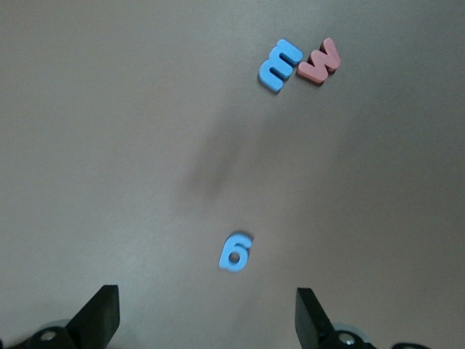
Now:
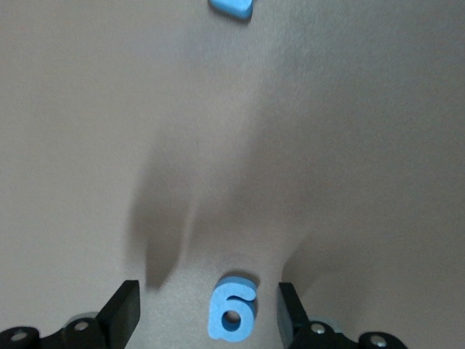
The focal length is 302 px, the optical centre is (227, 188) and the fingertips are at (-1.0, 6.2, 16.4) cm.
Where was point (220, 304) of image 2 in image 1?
[229, 248]
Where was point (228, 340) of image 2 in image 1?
[230, 270]
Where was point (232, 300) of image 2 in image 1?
[237, 246]
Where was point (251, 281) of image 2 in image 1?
[249, 237]
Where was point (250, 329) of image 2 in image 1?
[244, 264]
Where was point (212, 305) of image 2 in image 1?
[224, 248]
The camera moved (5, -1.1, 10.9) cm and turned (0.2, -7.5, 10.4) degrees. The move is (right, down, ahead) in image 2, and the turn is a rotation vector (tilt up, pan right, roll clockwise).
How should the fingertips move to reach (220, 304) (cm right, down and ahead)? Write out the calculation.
In image 1: (229, 248)
Lens distortion: small
Without the rotation = (229, 248) rotated by (-0.2, 7.5, -10.4) degrees = (280, 245)
Shift in x = 280 - 220 = 60 px
Pixels from centre = 280 - 227 = 53 px
Depth = (focal length · move right - pixels from centre · move ahead) / shift = (302 · 5 - 53 · 10.9) / 60 = (1510 - 577.7) / 60 = 932.3 / 60 = 15.5 cm
Right of the camera = (x - centre x) · depth / focal length = (220 - 227) · 15.5 / 302 = -0.4 cm
Down from the camera = (y - centre y) · depth / focal length = (304 - 188) · 15.5 / 302 = 6.0 cm
From the fingertips = (right, down, depth) - fingertips = (-0.4, 6.0, 15.5) - (-1.0, 6.2, 16.4) = (0.6, -0.2, -0.9) cm
Between the fingers? yes
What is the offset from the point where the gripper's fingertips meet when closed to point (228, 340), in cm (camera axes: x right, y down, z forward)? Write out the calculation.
In image 1: (230, 270)
Lens distortion: small
Without the rotation = (230, 270) rotated by (-0.2, 7.5, -10.4) degrees = (285, 267)
Shift in y = 267 - 340 = -73 px
Pixels from centre = 267 - 188 = 79 px
Depth = (focal length · move down - pixels from centre · move ahead) / shift = (302 · (-1.1) - 79 · 10.9) / (-73) = (-332.2 - 861.1) / (-73) = -1193.3 / (-73) = 16.3 cm
Right of the camera = (x - centre x) · depth / focal length = (228 - 227) · 16.3 / 302 = 0.1 cm
Down from the camera = (y - centre y) · depth / focal length = (340 - 188) · 16.3 / 302 = 8.2 cm
From the fingertips = (right, down, depth) - fingertips = (0.1, 8.2, 16.3) - (-1.0, 6.2, 16.4) = (1.1, 2.0, -0.1) cm
Between the fingers? no
